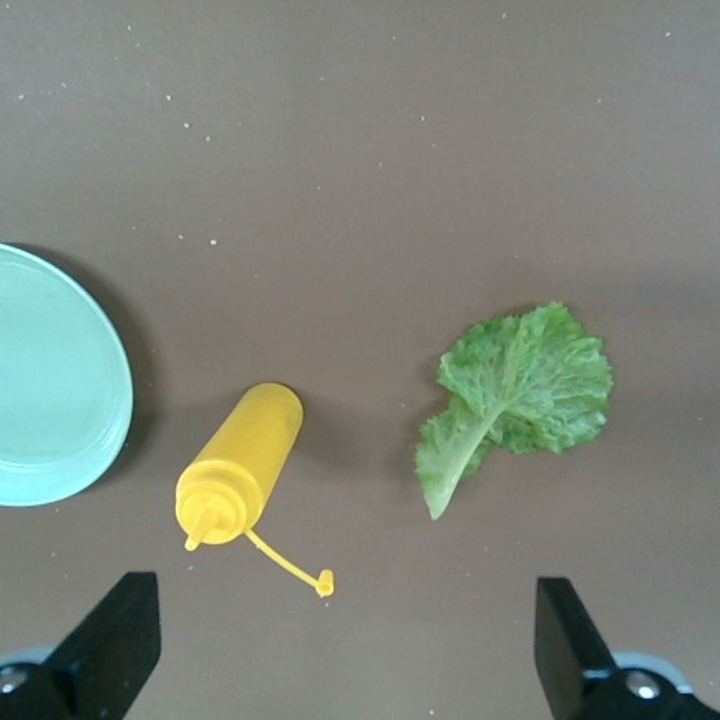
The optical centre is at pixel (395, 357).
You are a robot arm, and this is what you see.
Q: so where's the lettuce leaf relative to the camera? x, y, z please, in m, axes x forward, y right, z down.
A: (0.448, 0.091, 0.015)
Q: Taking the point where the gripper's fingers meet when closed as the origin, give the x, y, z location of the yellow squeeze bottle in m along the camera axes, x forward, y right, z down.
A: (0.166, -0.075, 0.007)
